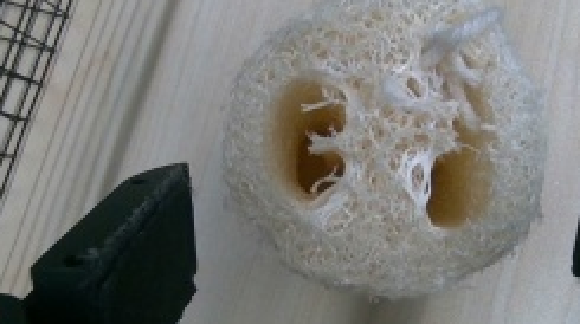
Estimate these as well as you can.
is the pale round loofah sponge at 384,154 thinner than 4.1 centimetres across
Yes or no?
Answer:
no
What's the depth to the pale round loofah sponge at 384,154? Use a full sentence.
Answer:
In camera coordinates, the pale round loofah sponge at 384,154 has a depth of 97 millimetres.
